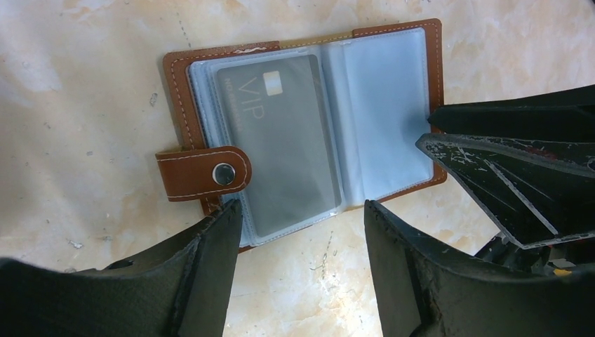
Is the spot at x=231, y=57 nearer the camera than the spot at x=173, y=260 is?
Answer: Nope.
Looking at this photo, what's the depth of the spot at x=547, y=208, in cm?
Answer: Roughly 14.3 centimetres.
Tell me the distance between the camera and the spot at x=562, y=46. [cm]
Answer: Roughly 29.1 centimetres.
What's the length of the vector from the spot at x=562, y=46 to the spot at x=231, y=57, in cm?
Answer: Roughly 32.9 centimetres.
